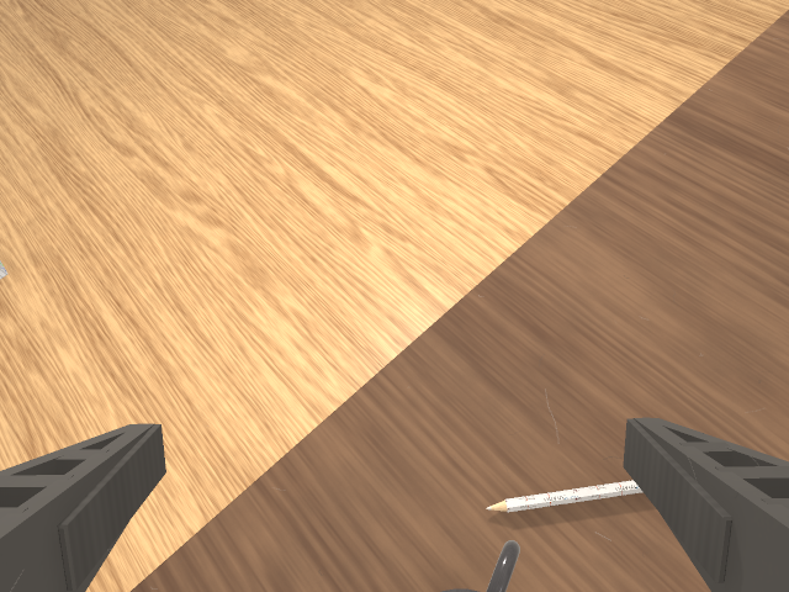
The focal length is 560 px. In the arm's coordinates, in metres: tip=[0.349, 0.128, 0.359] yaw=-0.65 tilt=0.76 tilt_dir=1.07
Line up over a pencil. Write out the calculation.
Pencil: at (567, 496)
Where the gripper would land, going straight down: (460, 577)
Offset right in the picture ≈ 0.080 m
Offset up in the picture ≈ 0.050 m
Picture right, in the arm's axes = (cos(yaw), sin(yaw)) = (cos(-0.65), sin(-0.65)) = (0.796, -0.605)
Picture up, in the arm's axes = (-sin(yaw), cos(yaw)) = (0.605, 0.796)
Move = offset right × picture right + offset up × picture up = 0.080 × (0.796, -0.605) + 0.050 × (0.605, 0.796) = (0.094, -0.009) m
Target = tip + move = (0.349, 0.128) + (0.094, -0.009) = (0.443, 0.119) m
Length of the move = √(0.094² + (-0.009)²) = 0.094 m
Lined up already (within 0.02 m)? 0.094 ≥ 0.02, so no
